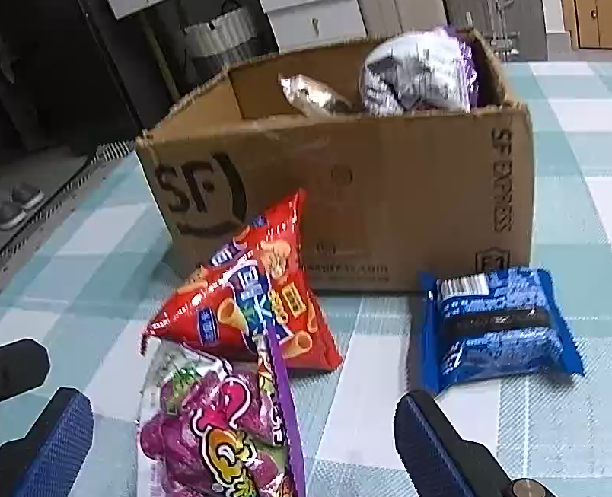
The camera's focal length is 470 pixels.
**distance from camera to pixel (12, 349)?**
5.8 inches

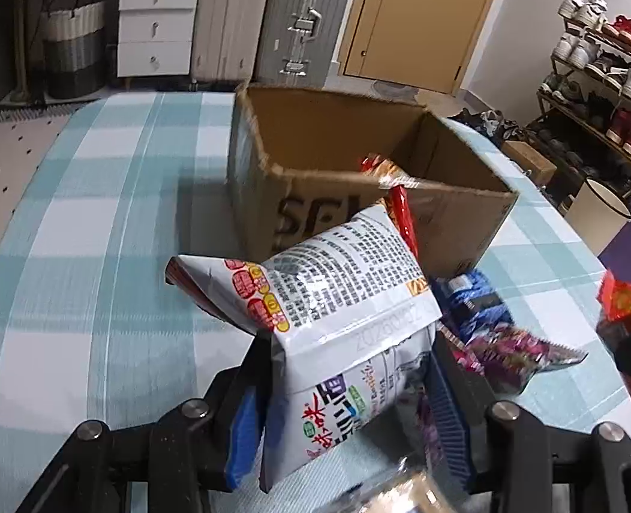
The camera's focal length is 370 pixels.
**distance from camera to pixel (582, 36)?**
43.5 inches

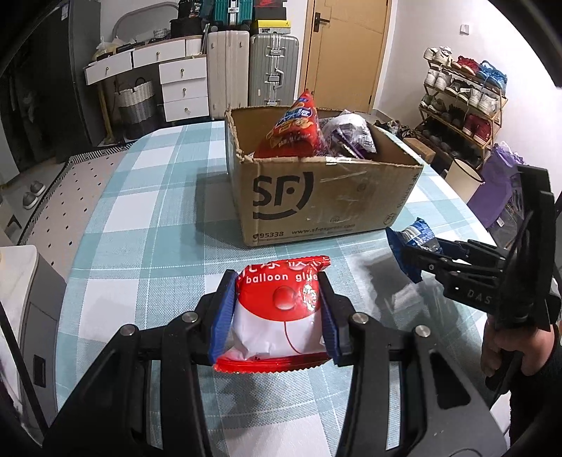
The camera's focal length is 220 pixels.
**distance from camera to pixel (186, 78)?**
46.1 inches

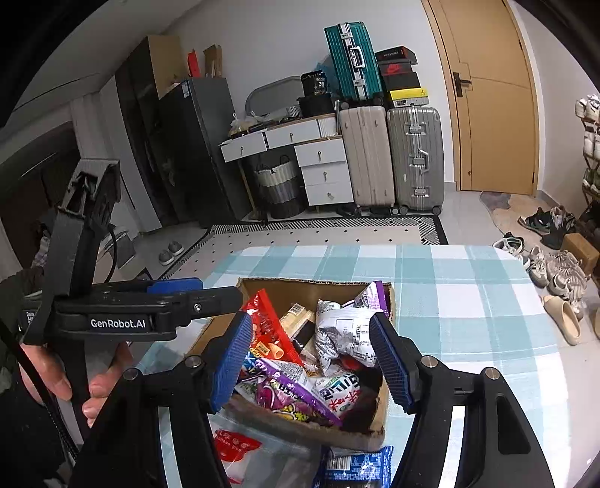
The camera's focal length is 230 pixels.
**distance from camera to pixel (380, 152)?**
51.2 inches

